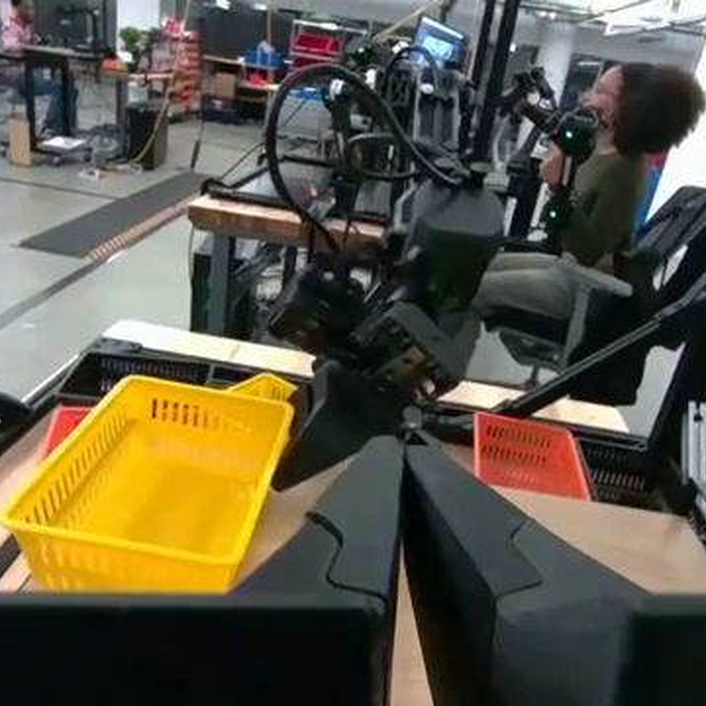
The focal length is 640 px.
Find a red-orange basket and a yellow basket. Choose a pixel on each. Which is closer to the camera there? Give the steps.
Red-orange basket: pixel (528, 457), depth ≈ 74.9 cm
Yellow basket: pixel (132, 518), depth ≈ 36.5 cm
Comparison: 36.5 < 74.9
Closer: yellow basket
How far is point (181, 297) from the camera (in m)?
3.40
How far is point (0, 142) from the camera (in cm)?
568.0
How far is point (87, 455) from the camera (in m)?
0.36
